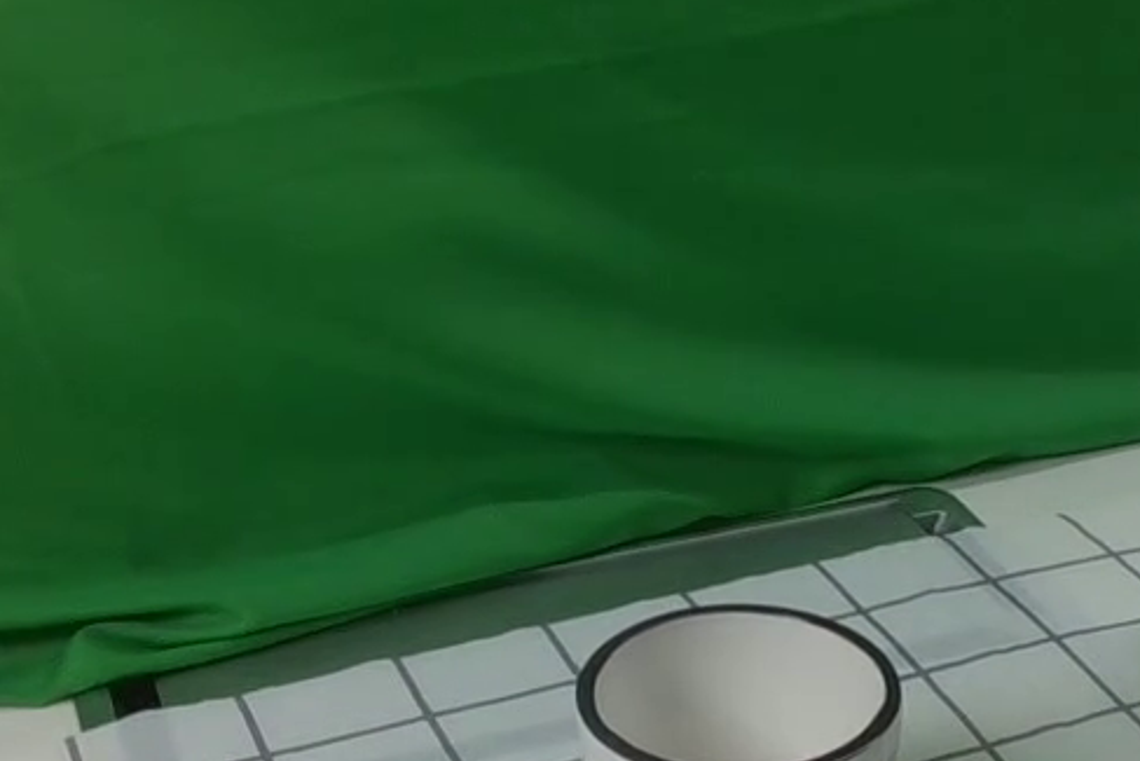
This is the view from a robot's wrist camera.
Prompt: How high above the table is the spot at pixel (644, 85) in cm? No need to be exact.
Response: 15 cm

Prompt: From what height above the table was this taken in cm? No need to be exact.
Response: 35 cm

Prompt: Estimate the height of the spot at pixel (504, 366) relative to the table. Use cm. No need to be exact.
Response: 7 cm

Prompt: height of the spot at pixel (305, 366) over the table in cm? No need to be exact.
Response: 8 cm

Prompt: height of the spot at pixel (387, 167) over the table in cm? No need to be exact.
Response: 13 cm

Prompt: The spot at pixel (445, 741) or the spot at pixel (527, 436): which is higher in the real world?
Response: the spot at pixel (527, 436)

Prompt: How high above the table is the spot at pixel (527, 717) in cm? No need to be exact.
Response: 0 cm

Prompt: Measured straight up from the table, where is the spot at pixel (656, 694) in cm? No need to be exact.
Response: 6 cm

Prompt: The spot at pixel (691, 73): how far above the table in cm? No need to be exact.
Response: 15 cm

